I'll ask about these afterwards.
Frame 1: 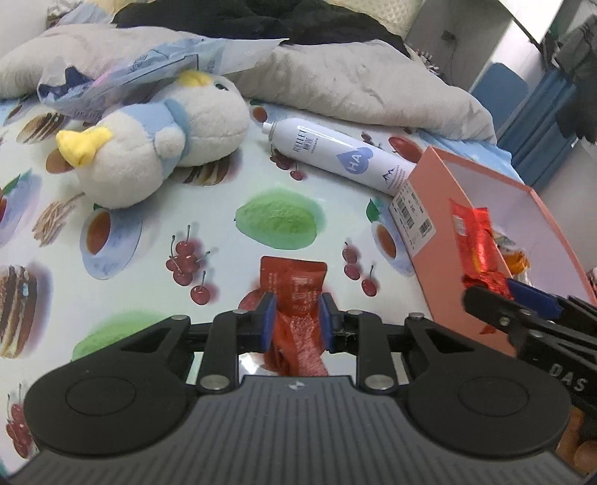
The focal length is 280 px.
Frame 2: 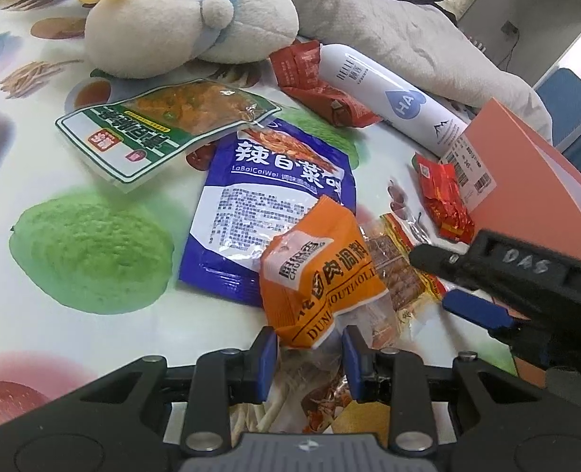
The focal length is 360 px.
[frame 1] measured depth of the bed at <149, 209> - 27.2 cm.
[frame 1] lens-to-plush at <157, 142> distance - 21.7 cm.
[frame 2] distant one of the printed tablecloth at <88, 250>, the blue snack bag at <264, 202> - The blue snack bag.
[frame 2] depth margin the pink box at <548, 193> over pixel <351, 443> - 19.2 cm.
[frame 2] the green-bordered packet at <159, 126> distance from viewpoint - 23.2 cm.
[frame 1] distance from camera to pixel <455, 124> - 62.3 cm.
